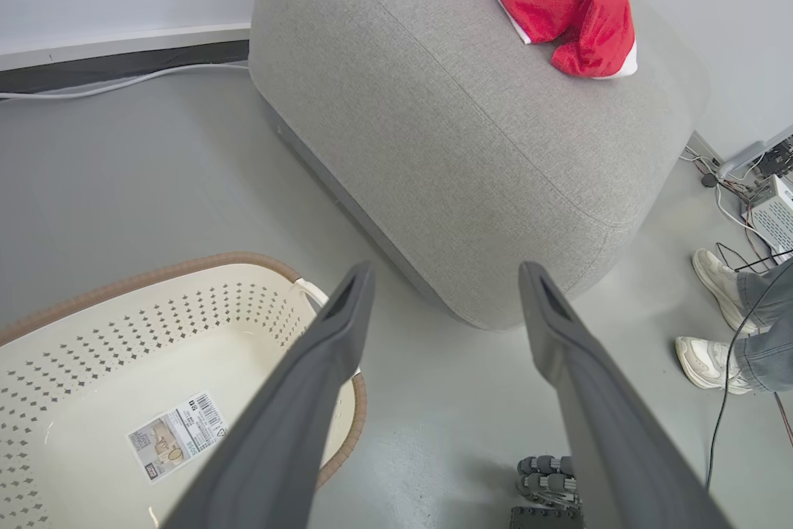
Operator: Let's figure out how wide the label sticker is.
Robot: 56 millimetres
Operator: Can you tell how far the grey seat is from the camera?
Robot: 360 millimetres
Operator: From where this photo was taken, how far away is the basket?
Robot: 339 millimetres
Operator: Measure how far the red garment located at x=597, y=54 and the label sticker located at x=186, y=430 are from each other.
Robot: 611 millimetres
